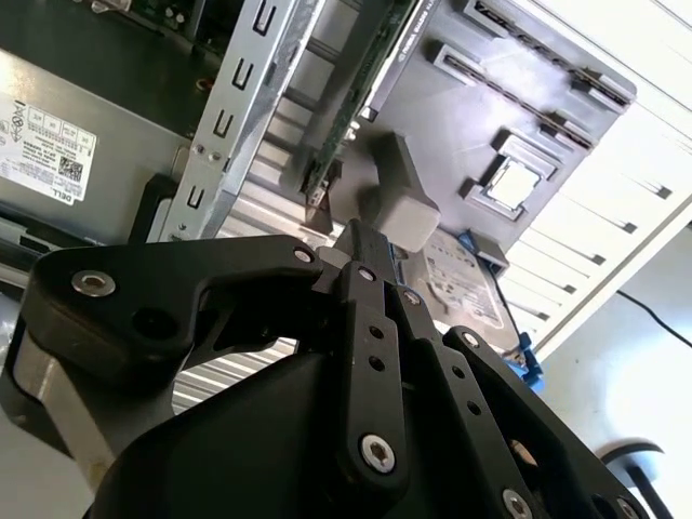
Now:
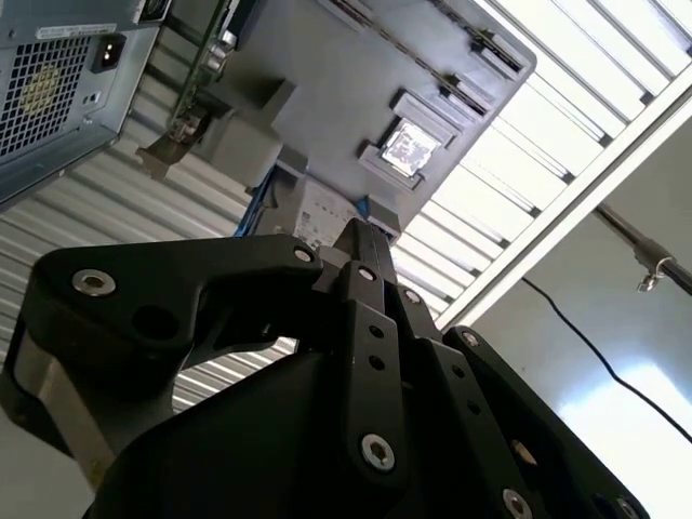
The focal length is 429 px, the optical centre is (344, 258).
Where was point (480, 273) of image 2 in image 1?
[575, 289]
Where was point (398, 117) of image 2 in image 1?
[502, 156]
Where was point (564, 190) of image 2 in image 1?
[661, 205]
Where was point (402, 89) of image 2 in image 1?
[505, 130]
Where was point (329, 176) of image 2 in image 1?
hidden
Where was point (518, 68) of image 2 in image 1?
[624, 102]
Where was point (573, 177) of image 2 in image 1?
[669, 192]
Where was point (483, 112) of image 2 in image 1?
[588, 146]
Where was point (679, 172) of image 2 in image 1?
out of view
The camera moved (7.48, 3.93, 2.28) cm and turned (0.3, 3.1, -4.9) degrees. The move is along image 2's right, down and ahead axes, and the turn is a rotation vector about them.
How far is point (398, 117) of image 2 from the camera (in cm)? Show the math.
In image 1: (502, 156)
Lens distortion: small
Corrected for the turn = (502, 156) rotated by (-0.3, -3.1, 4.9) degrees = (484, 173)
Disparity in x = 484 − 398 = 86 px
Pixels from centre = 484 − 344 = 140 px
Depth = (focal length × move right − pixels from centre × move ahead) / disparity = (429 × 7.48 − 140 × 2.28) / 86 = (3208.92 − 319.2) / 86 = 2889.72 / 86 = 33.6 cm
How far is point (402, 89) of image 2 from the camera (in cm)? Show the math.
In image 1: (505, 130)
Lens distortion: small
Corrected for the turn = (505, 130) rotated by (-0.3, -3.1, 4.9) degrees = (489, 148)
Disparity in x = 489 − 402 = 87 px
Pixels from centre = 489 − 344 = 145 px
Depth = (focal length × move right − pixels from centre × move ahead) / disparity = (429 × 7.48 − 145 × 2.28) / 87 = (3208.92 − 330.6) / 87 = 2878.32 / 87 = 33.1 cm
